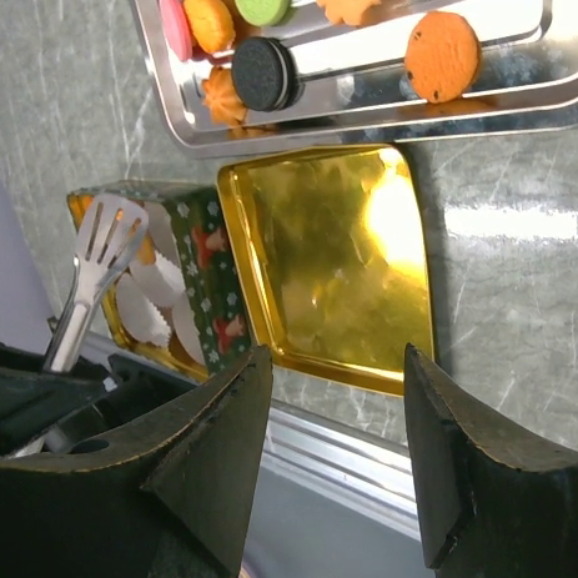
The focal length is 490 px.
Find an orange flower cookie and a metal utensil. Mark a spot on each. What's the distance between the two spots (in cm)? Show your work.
Orange flower cookie: pixel (227, 111), depth ~ 35.5 cm
Metal utensil: pixel (114, 225), depth ~ 36.1 cm
Offset in the image plane ~ 11.8 cm
Depth offset = 36.1 - 35.5 = 0.6 cm
Total distance = sqrt(offset in the image plane**2 + depth offset**2) = sqrt(11.8**2 + 0.6**2) = 11.8 cm
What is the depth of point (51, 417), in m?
0.360
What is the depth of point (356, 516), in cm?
46.9
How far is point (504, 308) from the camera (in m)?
0.294
